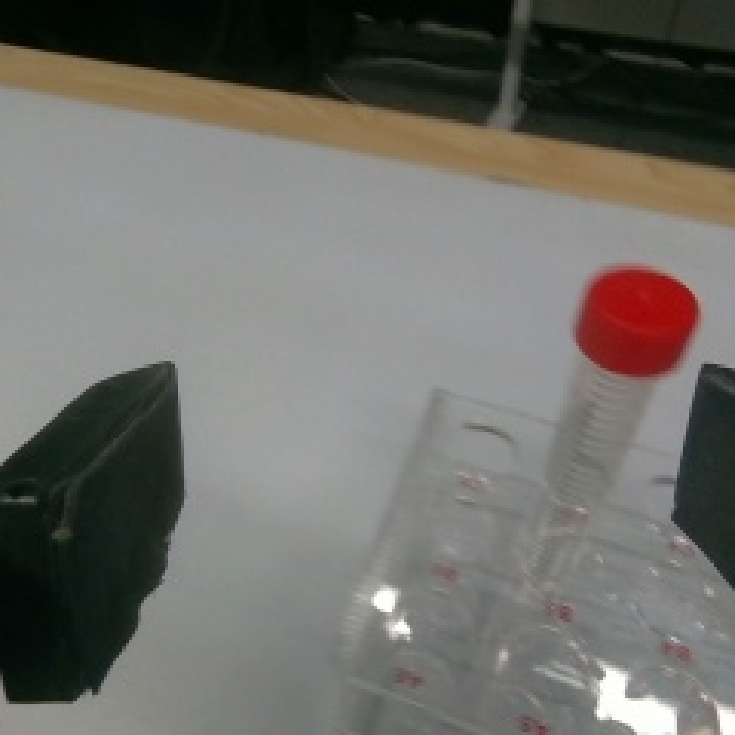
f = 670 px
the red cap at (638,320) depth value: 11.7 cm
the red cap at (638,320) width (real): 1.8 cm
